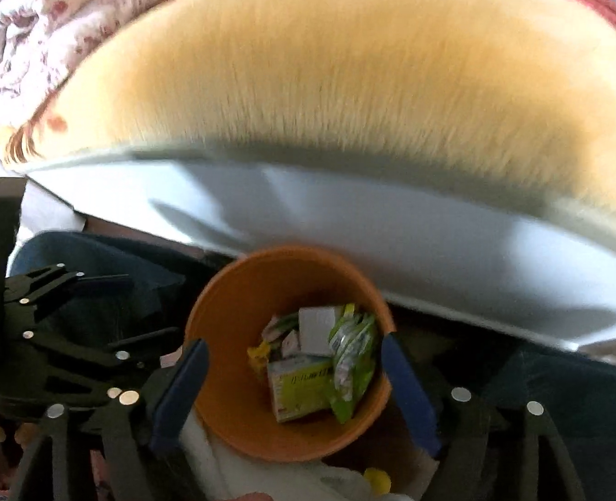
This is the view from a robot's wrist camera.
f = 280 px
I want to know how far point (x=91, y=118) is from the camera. 14 centimetres
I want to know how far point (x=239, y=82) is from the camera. 9 centimetres
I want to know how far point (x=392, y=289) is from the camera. 39 centimetres
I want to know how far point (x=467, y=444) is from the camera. 5 centimetres
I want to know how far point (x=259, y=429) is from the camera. 30 centimetres
